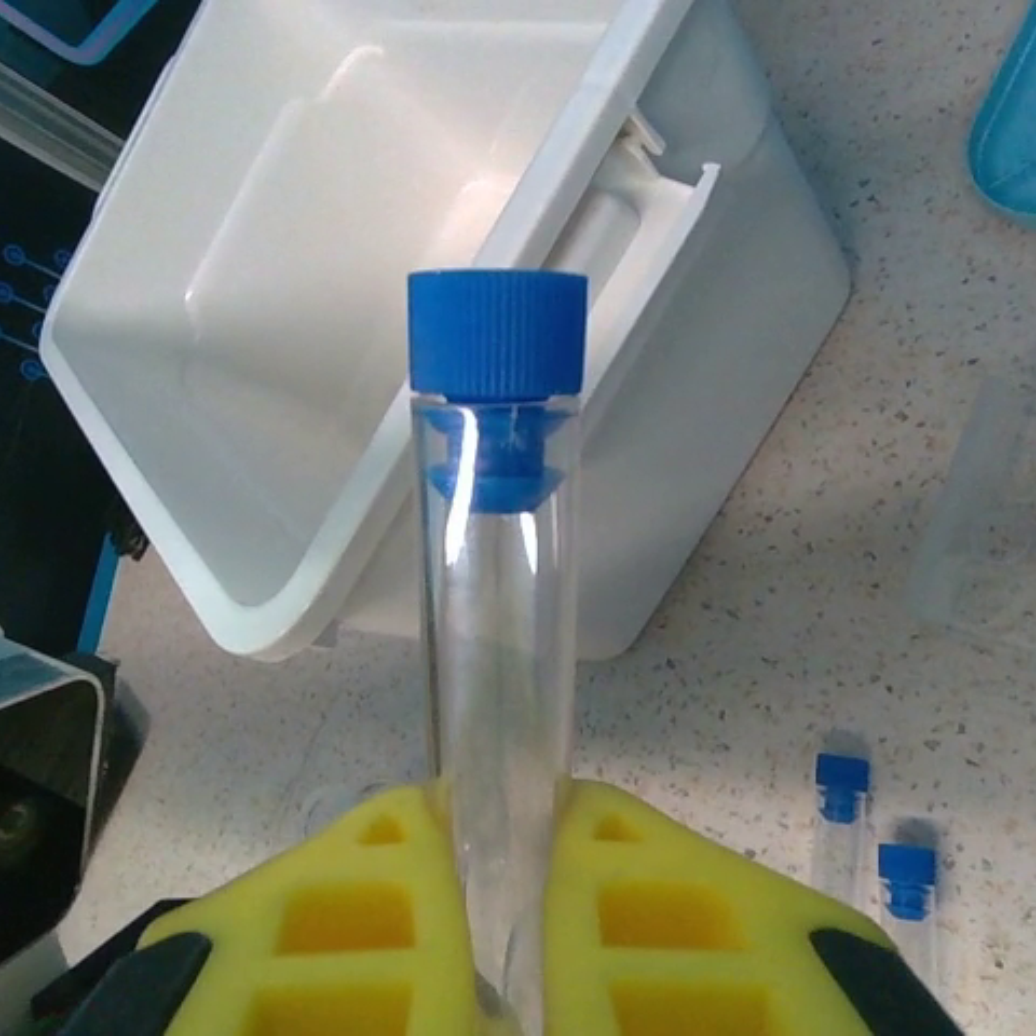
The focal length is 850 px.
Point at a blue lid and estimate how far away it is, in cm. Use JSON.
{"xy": [499, 335], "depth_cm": 6.8}
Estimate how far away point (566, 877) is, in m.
0.071
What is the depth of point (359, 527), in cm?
20.1
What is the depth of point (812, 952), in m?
0.059
